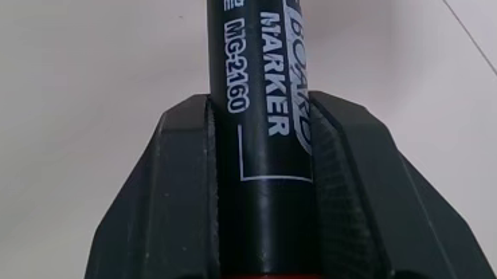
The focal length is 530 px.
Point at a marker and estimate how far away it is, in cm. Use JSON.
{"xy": [257, 50], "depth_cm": 8.8}
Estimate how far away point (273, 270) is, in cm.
7.5
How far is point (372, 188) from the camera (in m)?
0.066
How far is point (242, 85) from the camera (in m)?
0.086
